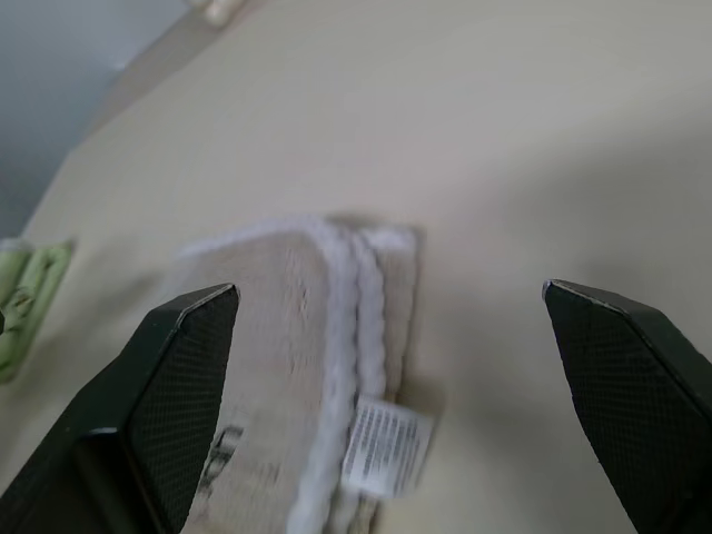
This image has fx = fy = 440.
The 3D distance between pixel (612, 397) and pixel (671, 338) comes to 1.4 centimetres.
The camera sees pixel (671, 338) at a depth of 6.7 centimetres.
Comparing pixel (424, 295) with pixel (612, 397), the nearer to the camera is pixel (612, 397).
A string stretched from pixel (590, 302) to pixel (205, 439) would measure 7.5 centimetres.
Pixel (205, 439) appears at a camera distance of 7.9 centimetres.
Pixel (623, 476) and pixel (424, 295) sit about 9.4 centimetres from each other.
